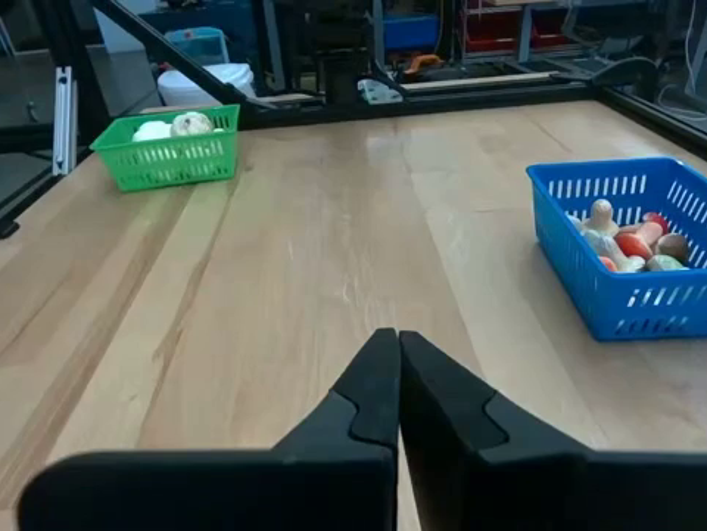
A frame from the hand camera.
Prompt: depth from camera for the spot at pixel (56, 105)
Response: 62.2 centimetres or so.

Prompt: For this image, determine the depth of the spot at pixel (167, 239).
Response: About 43.4 centimetres.

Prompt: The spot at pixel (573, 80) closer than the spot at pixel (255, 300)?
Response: Nope.

